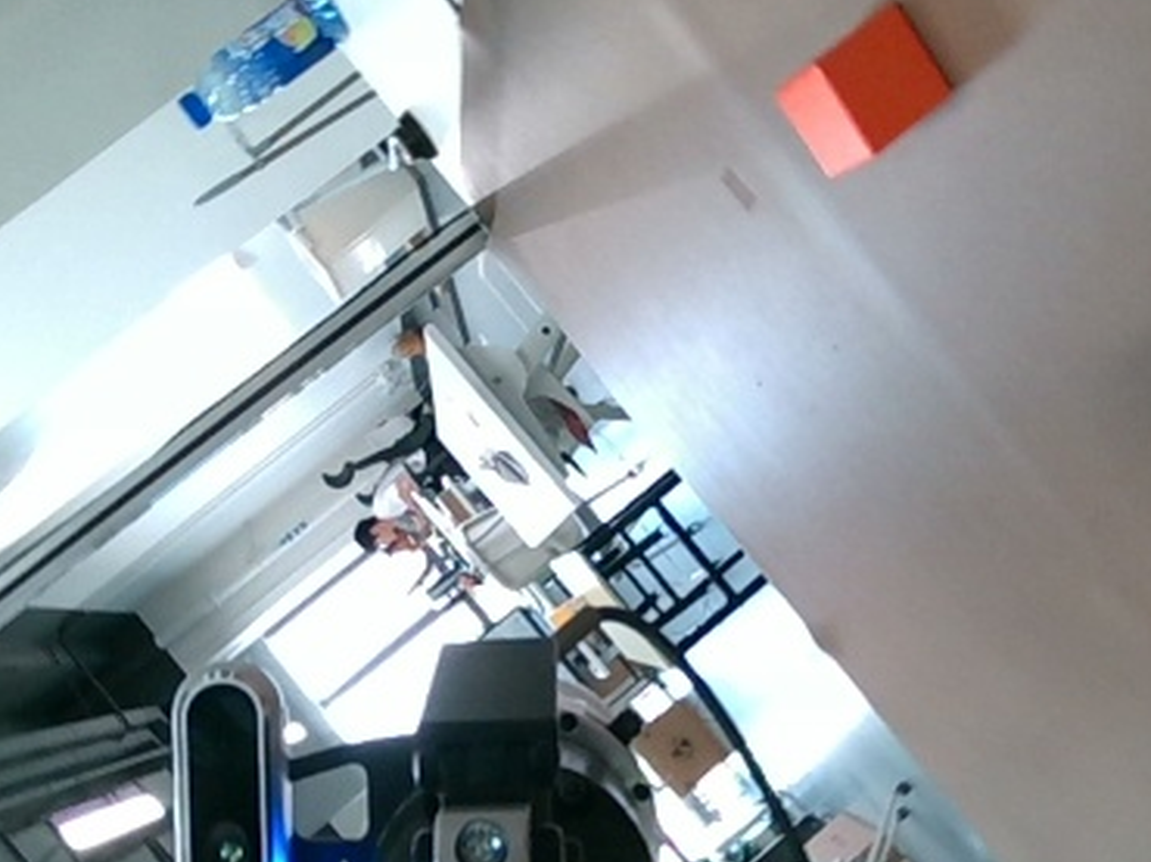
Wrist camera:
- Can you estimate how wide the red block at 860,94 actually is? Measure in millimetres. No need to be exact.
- about 64mm
